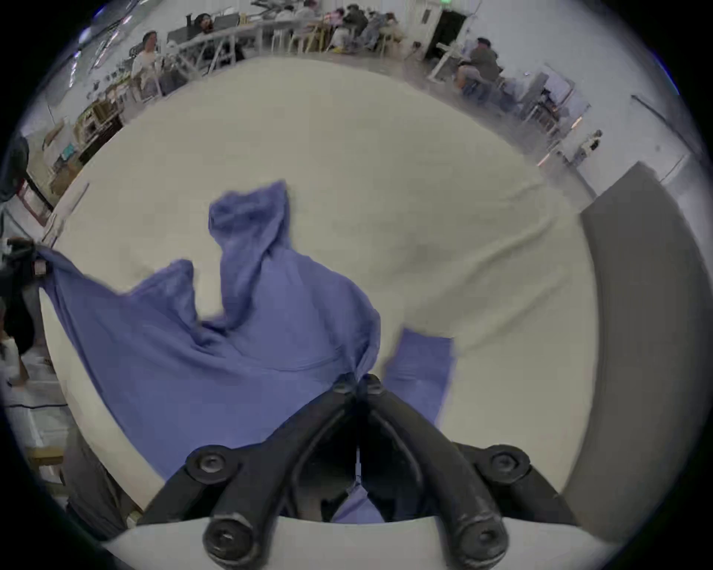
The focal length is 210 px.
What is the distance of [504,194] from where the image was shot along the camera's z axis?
0.403 meters

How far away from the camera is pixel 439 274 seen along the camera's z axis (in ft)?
1.002

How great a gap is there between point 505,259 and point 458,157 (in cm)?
27.4

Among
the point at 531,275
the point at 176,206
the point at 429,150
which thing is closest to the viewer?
the point at 176,206

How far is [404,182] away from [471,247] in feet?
0.524

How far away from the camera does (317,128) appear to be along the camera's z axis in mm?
354

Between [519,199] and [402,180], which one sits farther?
[519,199]

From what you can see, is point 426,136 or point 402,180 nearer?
point 402,180

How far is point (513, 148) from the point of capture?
58.7 cm

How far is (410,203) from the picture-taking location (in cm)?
31.8

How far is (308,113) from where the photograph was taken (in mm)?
374

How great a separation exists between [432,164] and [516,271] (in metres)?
0.272

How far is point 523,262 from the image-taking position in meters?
0.337

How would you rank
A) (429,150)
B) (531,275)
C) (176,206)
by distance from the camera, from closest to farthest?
(176,206)
(531,275)
(429,150)

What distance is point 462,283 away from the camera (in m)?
0.306

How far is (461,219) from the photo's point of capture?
331 mm

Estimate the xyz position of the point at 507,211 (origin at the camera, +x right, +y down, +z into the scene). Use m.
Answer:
(0.340, -0.167, 0.379)

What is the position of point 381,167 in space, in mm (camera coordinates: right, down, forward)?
(44, -209, 336)

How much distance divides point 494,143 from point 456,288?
25.62 inches

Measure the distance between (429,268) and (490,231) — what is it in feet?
0.547

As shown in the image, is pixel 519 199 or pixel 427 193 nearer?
pixel 427 193

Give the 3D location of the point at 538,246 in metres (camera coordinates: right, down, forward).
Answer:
(0.429, -0.092, 0.370)

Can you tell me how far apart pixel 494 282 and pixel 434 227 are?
0.468 ft
